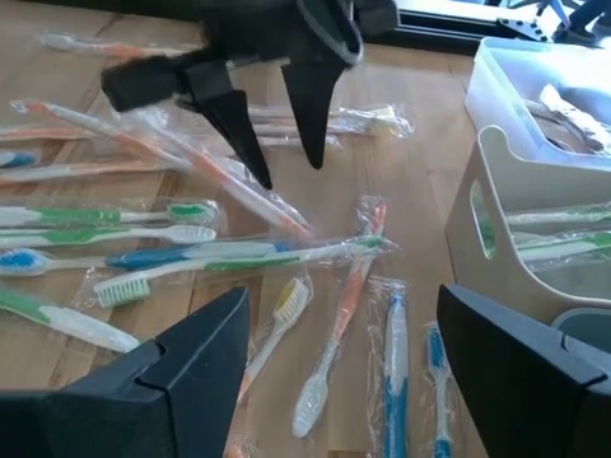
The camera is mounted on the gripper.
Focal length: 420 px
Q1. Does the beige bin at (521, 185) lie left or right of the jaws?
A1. It's right for the beige bin at (521, 185).

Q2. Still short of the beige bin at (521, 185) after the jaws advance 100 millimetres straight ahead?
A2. yes

